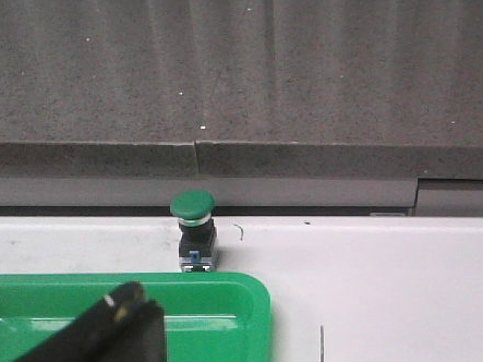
the green button L/R: left
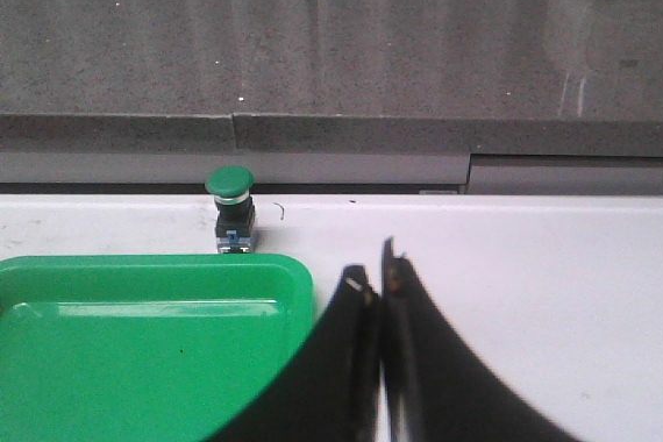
the green button L/R: left
